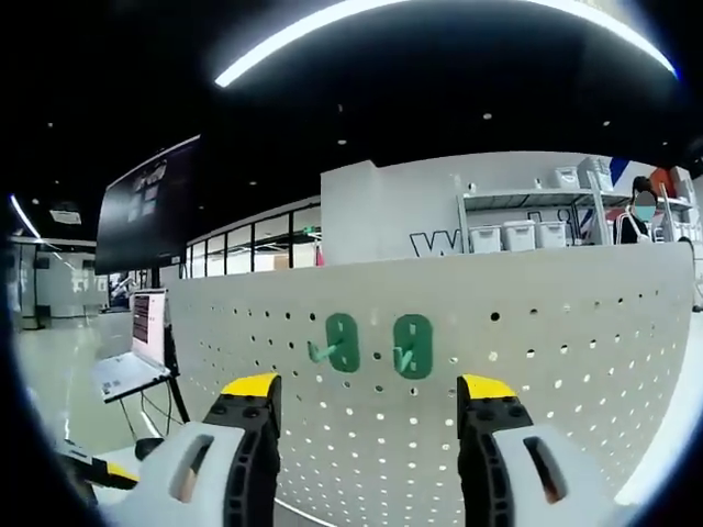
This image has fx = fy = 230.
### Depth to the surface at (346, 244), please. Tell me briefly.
About 2780 mm from the camera.

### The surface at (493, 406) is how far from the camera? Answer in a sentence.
The camera is 66 mm from the surface at (493, 406).

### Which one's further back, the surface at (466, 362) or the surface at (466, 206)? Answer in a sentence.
My answer is the surface at (466, 206).

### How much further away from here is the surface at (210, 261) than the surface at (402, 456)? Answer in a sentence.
It's 4732 mm deeper.

